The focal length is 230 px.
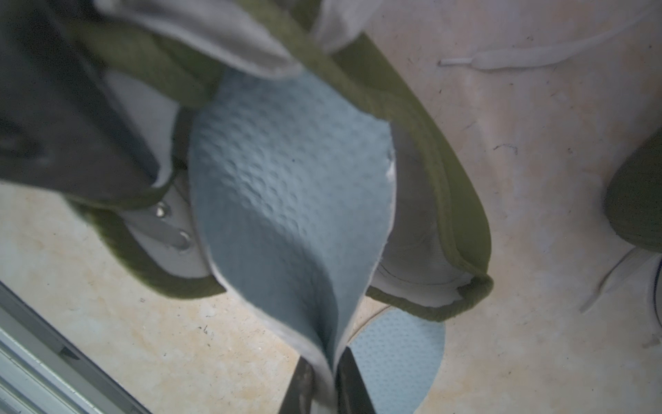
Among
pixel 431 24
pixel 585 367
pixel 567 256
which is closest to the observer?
pixel 431 24

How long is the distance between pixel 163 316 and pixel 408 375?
0.21 metres

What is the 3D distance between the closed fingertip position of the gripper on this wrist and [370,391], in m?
0.14

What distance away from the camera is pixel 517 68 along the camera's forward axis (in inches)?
5.78

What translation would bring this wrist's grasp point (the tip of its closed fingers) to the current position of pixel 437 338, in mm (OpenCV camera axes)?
(89, 41, 95)

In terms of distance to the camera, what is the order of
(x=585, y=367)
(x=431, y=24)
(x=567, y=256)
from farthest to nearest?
(x=585, y=367) → (x=567, y=256) → (x=431, y=24)

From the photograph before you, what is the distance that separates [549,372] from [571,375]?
0.02 meters

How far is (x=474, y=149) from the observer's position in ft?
0.52

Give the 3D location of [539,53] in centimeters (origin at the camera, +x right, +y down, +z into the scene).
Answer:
(13.2, -9.6, 14.5)

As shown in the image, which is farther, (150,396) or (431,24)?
(150,396)

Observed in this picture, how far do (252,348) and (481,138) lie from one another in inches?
9.01

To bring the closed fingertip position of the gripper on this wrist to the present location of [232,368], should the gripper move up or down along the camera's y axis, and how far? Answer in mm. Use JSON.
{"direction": "down", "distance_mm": 70}

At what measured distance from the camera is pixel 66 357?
0.20 metres

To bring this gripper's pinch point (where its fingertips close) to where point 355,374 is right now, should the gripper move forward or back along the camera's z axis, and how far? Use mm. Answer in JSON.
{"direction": "back", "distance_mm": 19}

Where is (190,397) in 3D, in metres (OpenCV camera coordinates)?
(-0.123, 0.149, 0.207)

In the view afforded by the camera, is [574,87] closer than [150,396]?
Yes

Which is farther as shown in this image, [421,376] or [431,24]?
[421,376]

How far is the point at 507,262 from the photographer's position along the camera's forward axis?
6.93 inches

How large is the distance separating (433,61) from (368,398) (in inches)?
6.72

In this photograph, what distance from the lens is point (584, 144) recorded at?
157 mm

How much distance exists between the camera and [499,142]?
15.7cm

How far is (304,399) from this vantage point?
0.219 ft

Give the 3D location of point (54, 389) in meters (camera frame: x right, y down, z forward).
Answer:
(-0.239, 0.139, 0.202)

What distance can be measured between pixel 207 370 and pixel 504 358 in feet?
0.83

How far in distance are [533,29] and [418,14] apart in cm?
7.1

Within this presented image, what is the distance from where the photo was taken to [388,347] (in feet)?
0.62

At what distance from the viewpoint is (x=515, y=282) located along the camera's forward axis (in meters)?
0.18
